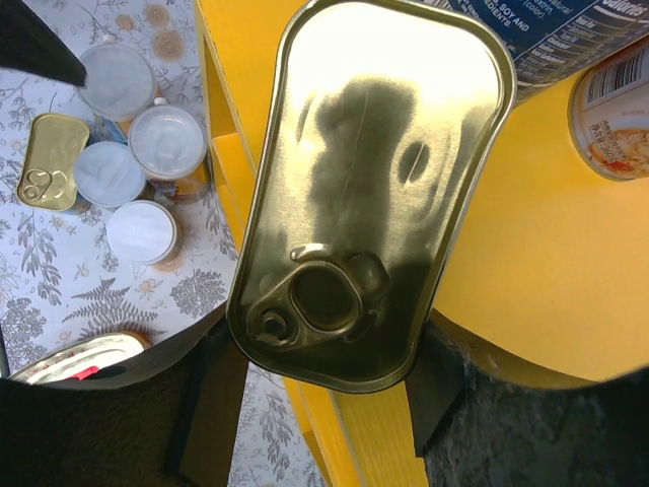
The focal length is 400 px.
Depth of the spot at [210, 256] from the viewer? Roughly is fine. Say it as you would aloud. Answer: Four hundred eighty-seven millimetres.
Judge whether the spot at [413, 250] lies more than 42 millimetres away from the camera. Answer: Yep.
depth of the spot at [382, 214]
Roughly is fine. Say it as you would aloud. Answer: One hundred millimetres.
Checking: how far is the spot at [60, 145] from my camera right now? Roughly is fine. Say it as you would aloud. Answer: Four hundred eleven millimetres.
